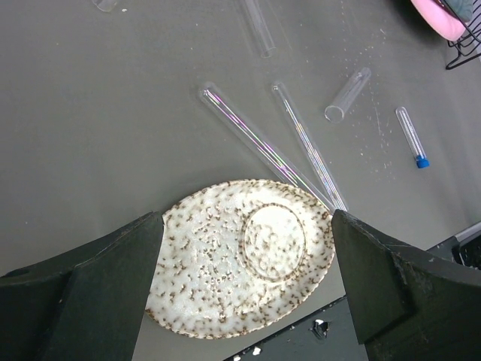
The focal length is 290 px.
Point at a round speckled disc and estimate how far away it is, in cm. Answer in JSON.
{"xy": [248, 247], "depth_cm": 23.9}
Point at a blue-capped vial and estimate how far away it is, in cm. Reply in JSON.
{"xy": [406, 124], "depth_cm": 39.7}
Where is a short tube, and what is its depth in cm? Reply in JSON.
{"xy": [336, 110], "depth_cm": 33.8}
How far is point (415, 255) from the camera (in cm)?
8.7
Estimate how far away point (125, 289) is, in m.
0.106
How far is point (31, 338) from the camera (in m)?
0.064
